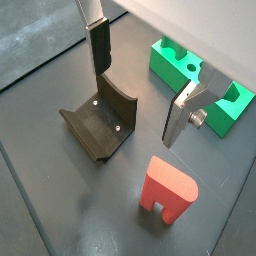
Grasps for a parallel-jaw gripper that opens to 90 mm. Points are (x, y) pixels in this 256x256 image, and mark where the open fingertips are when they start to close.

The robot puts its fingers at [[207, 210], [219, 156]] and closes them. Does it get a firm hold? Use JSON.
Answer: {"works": false, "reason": "misses"}

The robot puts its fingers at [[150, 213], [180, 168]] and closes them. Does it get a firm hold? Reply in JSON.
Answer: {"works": true}

